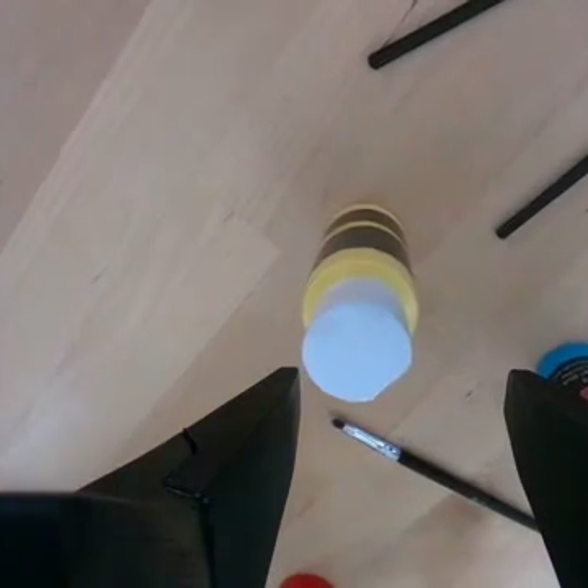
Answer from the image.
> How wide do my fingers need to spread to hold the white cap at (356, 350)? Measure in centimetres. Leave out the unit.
2.5
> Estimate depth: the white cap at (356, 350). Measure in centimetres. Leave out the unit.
12.7
